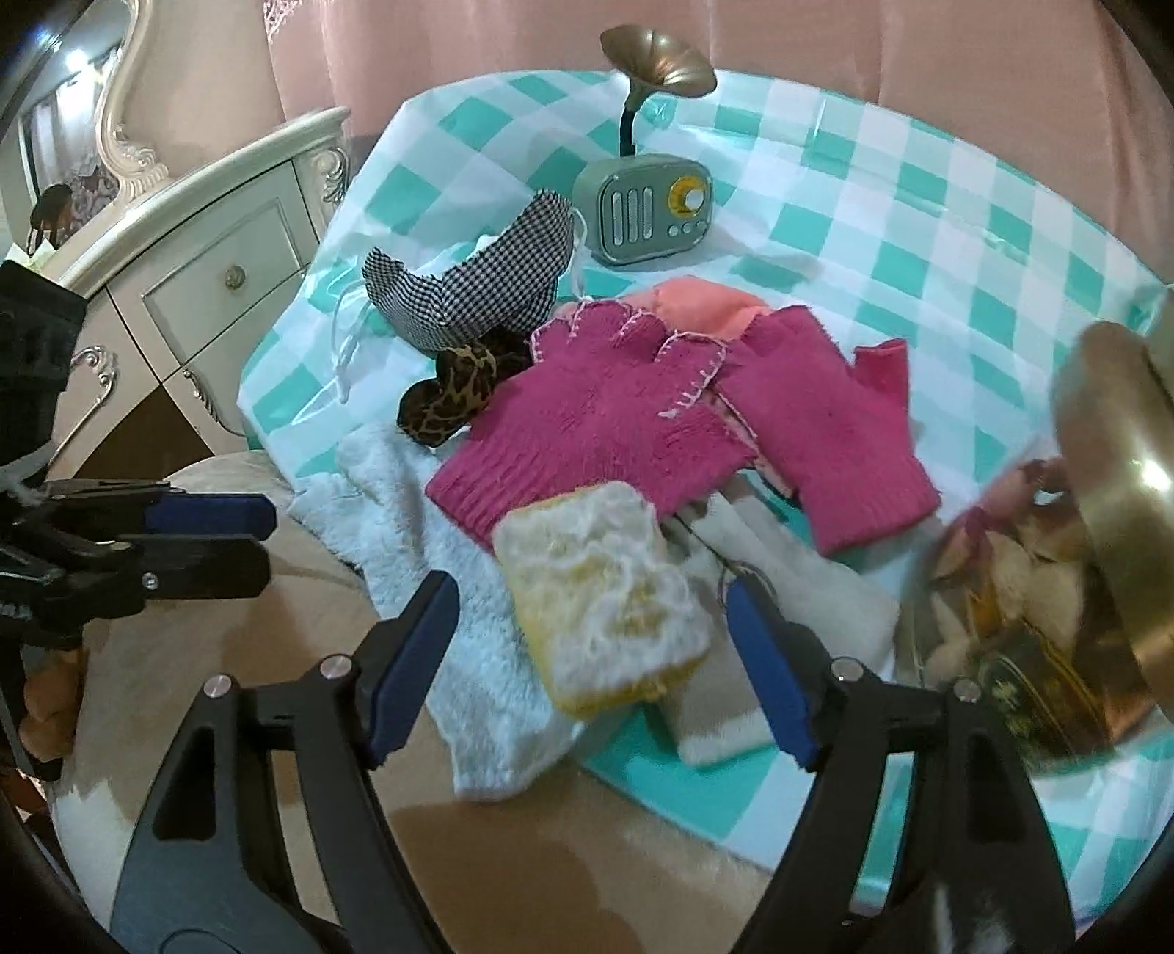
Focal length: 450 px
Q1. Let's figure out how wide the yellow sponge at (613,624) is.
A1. Best guess: 0.045 metres.

